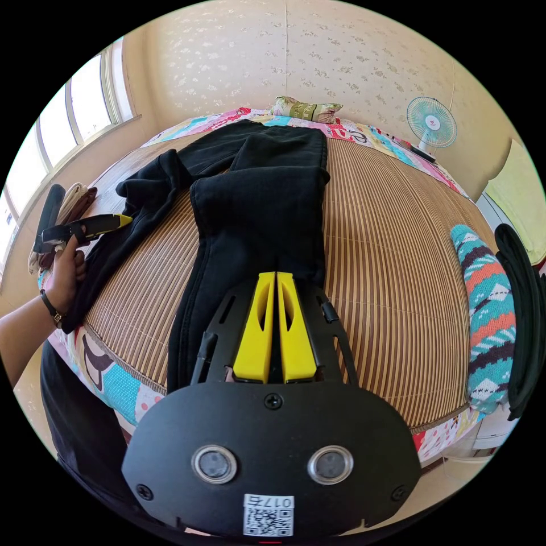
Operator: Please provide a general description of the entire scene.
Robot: The photo shows a fisheye view of a room with patterned wallpaper, a window on the left and a bed covered by a striped mat. A black garment lies across the mat, with other folded textiles near the edges and a fan in the background. A black gripper with yellow fingers is in the foreground, and a person's hand is visible on the left.
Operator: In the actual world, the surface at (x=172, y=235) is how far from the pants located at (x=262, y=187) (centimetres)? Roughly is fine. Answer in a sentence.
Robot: The distance from the surface at (x=172, y=235) to the pants located at (x=262, y=187) is 18 cm.
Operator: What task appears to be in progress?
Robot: A person appears to be folding or arranging a black garment with handheld grippers.
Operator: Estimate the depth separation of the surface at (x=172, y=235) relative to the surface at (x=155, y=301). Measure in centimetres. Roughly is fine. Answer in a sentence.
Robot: The additional distance from the camera to the surface at (x=172, y=235), beyond the surface at (x=155, y=301), is 6 cm.
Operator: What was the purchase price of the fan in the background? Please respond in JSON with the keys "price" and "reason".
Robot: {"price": null, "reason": "The purchase price cannot be determined from the photo."}
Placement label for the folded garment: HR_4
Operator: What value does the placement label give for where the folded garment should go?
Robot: The placement label gives the value HR_4.
